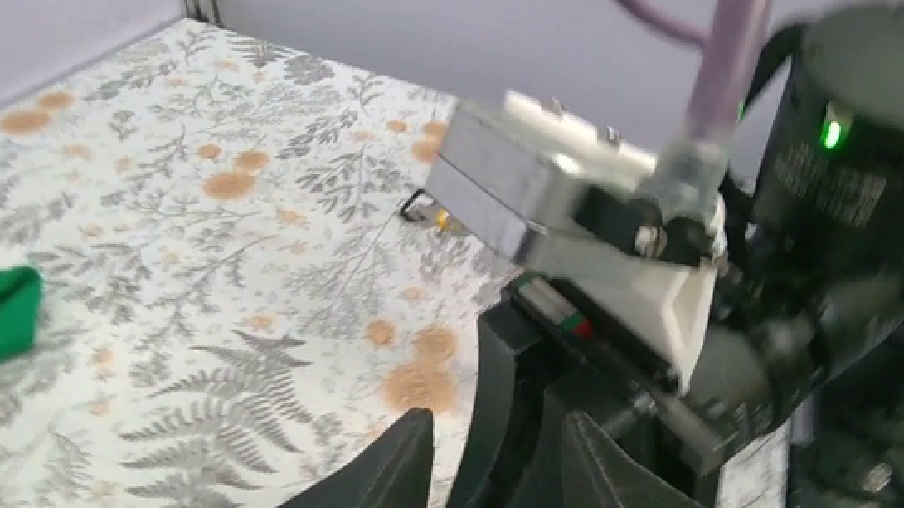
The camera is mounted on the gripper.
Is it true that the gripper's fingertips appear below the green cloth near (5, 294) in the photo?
Yes
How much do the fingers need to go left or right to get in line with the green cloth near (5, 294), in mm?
Left by 310 millimeters
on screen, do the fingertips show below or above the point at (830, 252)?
Below
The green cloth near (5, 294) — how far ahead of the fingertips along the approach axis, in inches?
7.7 inches
